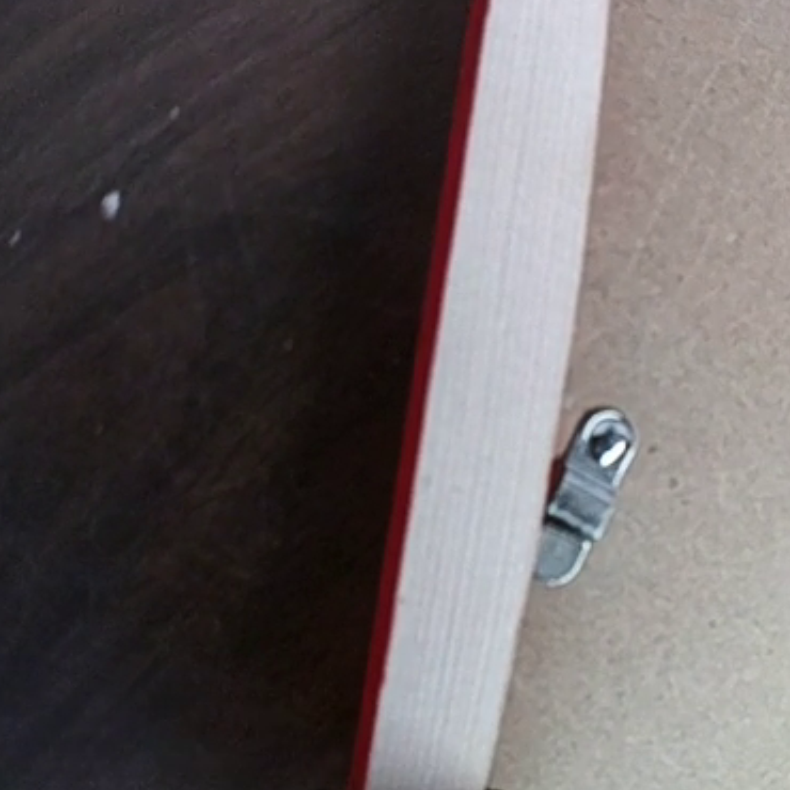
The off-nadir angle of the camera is 5°.
